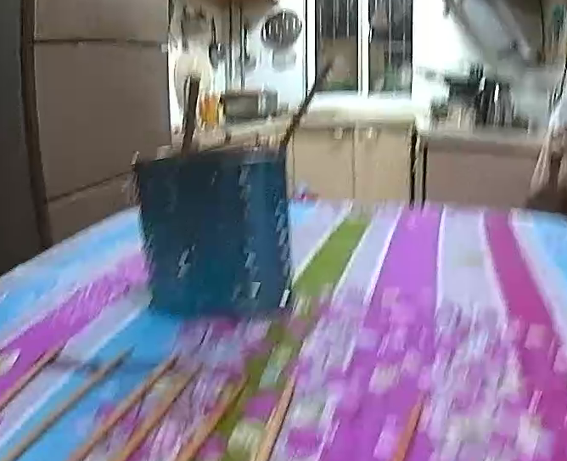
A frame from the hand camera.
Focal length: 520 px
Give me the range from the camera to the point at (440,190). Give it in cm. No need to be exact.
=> Its depth is about 180cm.
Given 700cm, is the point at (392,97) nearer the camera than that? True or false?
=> true
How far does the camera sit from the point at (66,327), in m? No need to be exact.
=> Roughly 0.47m from the viewpoint.
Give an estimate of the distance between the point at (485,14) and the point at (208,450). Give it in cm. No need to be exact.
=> Looks like 267cm.
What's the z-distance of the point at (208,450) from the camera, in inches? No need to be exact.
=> 11in.
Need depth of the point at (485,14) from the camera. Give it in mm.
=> Maybe 2393mm.
